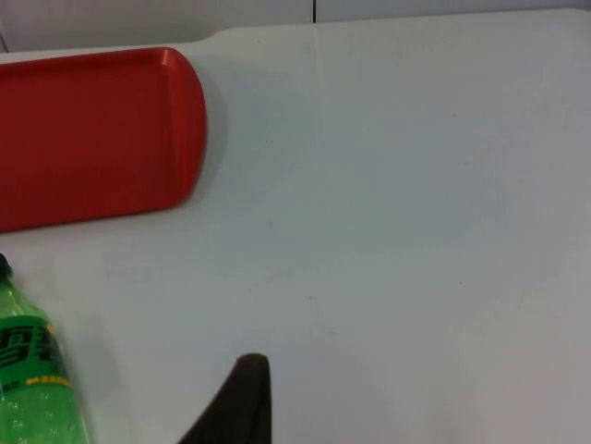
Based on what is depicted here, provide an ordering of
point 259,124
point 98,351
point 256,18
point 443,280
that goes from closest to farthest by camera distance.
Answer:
point 98,351 → point 443,280 → point 259,124 → point 256,18

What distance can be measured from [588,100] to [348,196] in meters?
0.304

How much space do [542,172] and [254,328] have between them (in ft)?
1.056

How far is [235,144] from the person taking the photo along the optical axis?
0.586 meters

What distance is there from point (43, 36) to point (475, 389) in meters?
0.655

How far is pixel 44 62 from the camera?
66.4cm

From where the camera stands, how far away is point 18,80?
658mm

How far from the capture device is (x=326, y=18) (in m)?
0.731

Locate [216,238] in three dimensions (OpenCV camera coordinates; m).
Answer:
(-0.070, 0.000, 0.505)

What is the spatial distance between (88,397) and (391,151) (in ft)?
1.182

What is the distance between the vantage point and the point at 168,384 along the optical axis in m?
0.418

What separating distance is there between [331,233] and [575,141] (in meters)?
0.279

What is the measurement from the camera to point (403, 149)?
576 mm

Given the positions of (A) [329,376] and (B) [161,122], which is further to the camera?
(B) [161,122]

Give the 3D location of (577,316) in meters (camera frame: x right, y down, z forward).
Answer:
(0.223, 0.062, 0.447)

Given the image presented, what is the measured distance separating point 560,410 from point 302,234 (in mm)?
243

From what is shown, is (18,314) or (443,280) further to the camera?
(443,280)

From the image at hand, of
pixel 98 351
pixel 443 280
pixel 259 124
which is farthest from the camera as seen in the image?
pixel 259 124

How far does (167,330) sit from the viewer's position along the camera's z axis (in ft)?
1.463

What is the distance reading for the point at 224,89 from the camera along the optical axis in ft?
2.120

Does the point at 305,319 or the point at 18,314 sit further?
the point at 305,319

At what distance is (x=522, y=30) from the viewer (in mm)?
713

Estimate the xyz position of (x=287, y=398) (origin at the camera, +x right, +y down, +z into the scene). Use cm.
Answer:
(-0.5, 11.6, 40.9)
